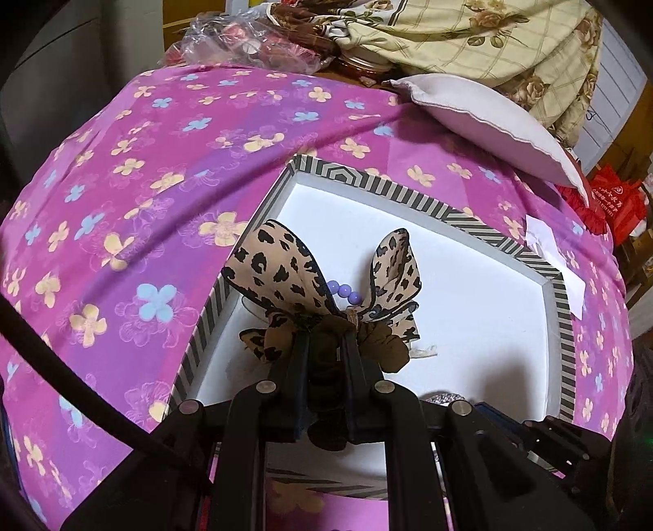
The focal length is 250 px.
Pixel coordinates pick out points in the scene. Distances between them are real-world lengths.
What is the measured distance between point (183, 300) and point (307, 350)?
0.375ft

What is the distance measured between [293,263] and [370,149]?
0.239 metres

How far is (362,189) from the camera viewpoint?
218 millimetres

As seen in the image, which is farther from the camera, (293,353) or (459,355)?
(459,355)

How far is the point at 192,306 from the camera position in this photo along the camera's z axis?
16.3cm

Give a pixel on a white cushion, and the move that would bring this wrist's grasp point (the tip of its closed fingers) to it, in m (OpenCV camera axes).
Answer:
[481,118], offset (0.207, -0.244, 0.110)

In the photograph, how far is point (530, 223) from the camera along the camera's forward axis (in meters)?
0.277

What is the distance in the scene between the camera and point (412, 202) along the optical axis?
21.3 cm

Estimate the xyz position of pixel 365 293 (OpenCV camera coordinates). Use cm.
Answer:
(2.9, 1.5, 18.8)

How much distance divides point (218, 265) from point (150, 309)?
65 mm

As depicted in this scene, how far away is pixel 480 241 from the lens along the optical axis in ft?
0.720

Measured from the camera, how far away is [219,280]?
136 mm

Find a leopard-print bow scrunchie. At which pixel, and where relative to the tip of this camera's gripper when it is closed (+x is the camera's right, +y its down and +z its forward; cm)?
(285, 265), offset (-1.9, -3.9, -1.2)

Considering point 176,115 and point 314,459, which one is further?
point 176,115

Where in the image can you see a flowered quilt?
(469, 36)

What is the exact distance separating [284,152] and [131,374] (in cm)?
24.0

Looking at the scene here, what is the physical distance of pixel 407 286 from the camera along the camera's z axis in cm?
16.7

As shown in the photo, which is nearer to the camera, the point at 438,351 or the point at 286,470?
the point at 286,470

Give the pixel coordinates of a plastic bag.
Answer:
(245,36)

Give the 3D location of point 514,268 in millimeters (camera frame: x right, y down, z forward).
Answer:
(215, -7, 229)

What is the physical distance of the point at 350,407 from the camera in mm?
70
